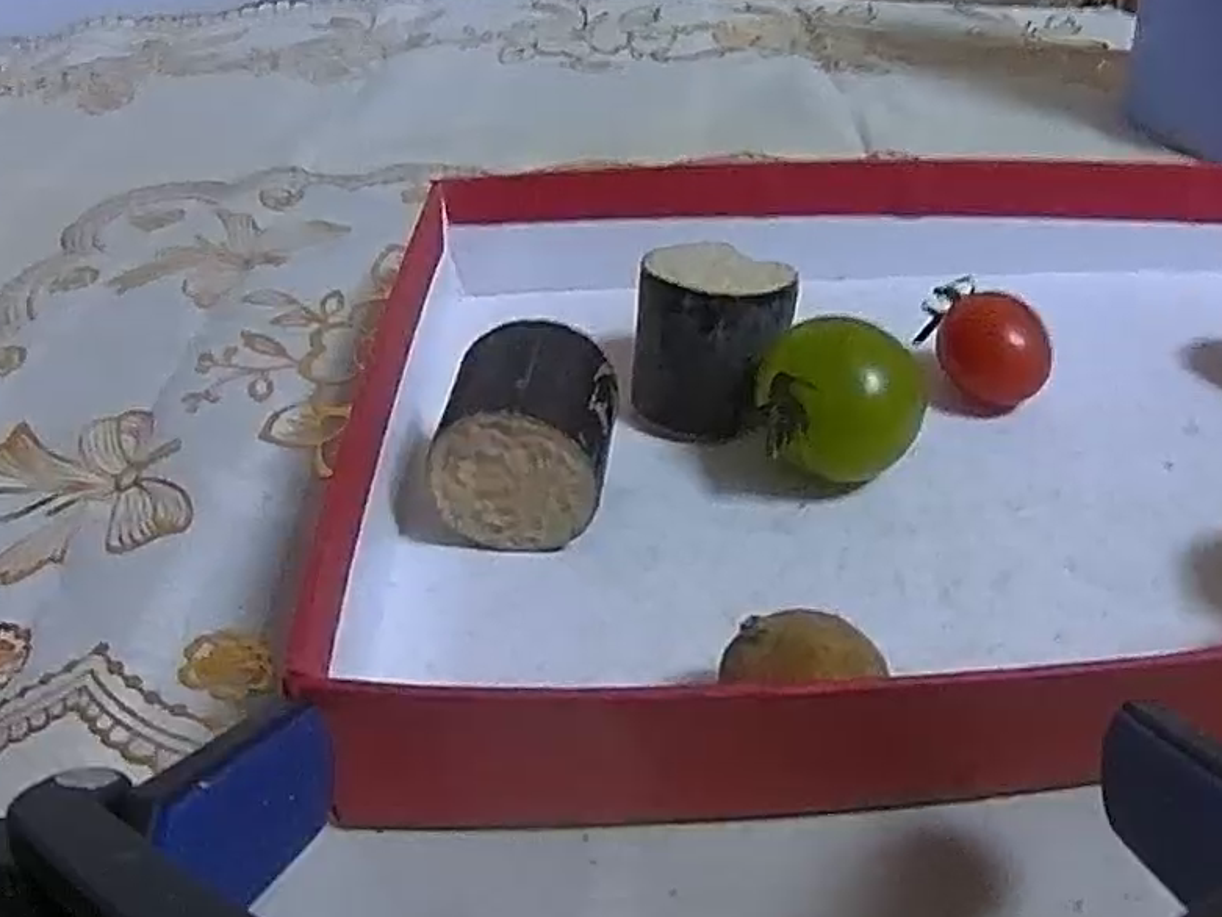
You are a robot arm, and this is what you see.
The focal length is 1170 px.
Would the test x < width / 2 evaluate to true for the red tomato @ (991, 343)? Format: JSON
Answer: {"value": "no"}
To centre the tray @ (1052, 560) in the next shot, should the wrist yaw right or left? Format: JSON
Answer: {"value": "right"}
